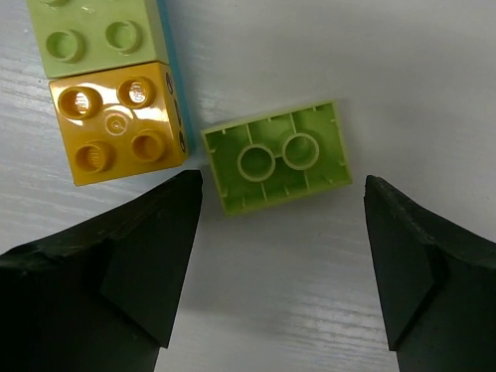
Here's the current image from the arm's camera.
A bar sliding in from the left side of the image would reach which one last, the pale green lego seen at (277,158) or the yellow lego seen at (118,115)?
the pale green lego
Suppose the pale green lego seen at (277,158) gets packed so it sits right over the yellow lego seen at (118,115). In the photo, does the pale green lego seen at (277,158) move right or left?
left
